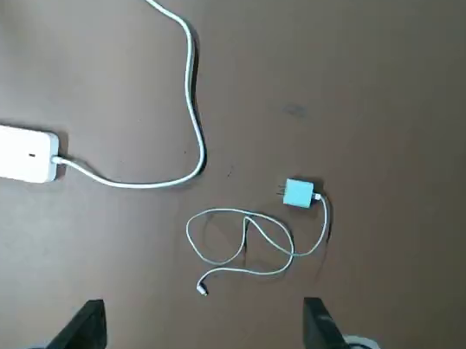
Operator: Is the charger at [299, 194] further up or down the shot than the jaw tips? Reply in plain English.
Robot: The charger at [299, 194] is further up in the shot.
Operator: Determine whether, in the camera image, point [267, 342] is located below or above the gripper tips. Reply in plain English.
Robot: Point [267, 342] appears below the gripper tips in the camera image.
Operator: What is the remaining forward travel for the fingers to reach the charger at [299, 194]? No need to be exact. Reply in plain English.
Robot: I'd say 40 cm.
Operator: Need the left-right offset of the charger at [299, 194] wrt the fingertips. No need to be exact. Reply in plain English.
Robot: 13 cm to the right, approximately.
